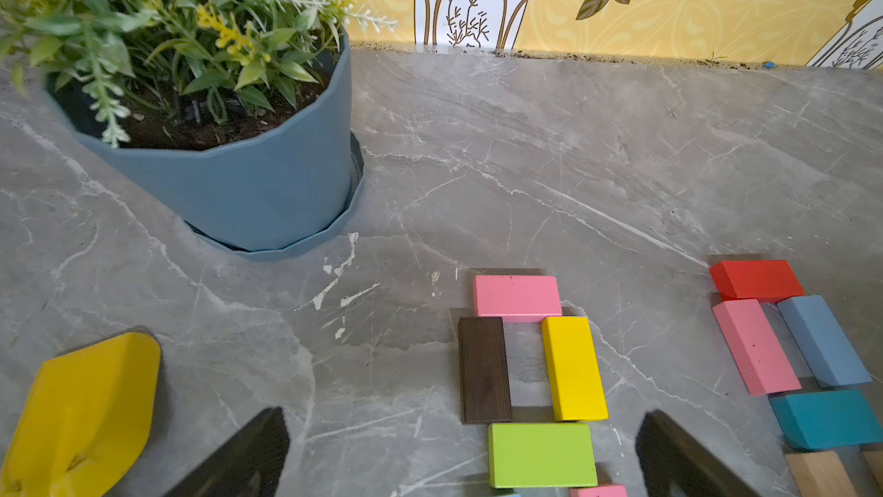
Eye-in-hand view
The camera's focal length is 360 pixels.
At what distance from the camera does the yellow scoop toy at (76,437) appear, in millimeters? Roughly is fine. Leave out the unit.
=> 178
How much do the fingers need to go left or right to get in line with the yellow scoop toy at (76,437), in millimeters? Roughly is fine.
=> left by 187
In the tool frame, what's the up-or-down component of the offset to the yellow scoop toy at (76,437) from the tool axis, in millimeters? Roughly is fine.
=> down by 81
